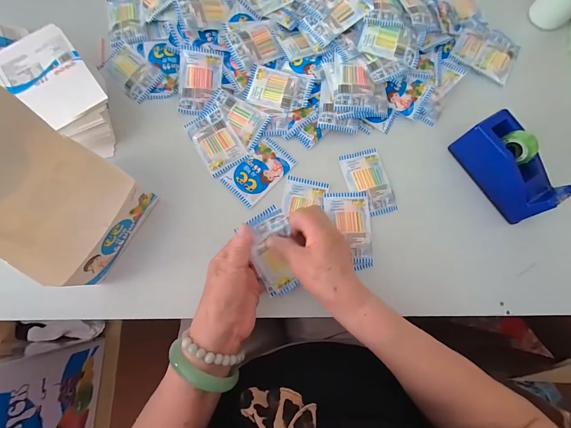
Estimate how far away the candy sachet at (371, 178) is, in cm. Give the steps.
Edges: (356, 152), (380, 214)
Actual size ≈ 10.1 cm
Size in pixels = √((380 − 356)² + (214 − 152)²) = 66 px
Focal length ≈ 270 px
Depth = focal length × actual size / size in pixels = 270 × 10.1 / 66 = 41.3 cm
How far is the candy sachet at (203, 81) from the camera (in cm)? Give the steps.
Edges: (200, 49), (197, 114)
Actual size ≈ 10.5 cm
Size in pixels = √((200 − 197)² + (114 − 49)²) = 65 px
Depth = focal length × actual size / size in pixels = 270 × 10.5 / 65 = 43.6 cm
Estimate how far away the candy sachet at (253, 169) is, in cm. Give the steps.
Edges: (234, 194), (283, 149)
Actual size ≈ 10.1 cm
Size in pixels = √((283 − 234)² + (194 − 149)²) = 67 px
Depth = focal length × actual size / size in pixels = 270 × 10.1 / 67 = 40.7 cm
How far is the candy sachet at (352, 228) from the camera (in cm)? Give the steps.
Edges: (350, 192), (355, 270)
Actual size ≈ 11.3 cm
Size in pixels = √((355 − 350)² + (270 − 192)²) = 78 px
Depth = focal length × actual size / size in pixels = 270 × 11.3 / 78 = 39.1 cm
